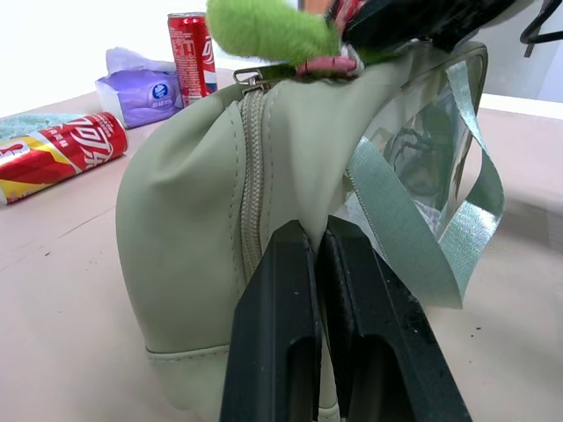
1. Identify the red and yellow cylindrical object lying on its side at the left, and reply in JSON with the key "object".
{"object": "drink can"}
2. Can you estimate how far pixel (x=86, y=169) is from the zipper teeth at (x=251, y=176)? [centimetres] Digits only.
35.2
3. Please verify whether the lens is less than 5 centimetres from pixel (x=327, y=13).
No
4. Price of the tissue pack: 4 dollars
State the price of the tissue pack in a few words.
4 dollars
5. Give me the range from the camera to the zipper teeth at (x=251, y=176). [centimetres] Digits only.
10.9
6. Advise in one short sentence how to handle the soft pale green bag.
Grip a fold of its soft material gently and avoid snagging the zipper.
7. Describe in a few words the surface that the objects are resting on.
A pale, light-coloured tabletop
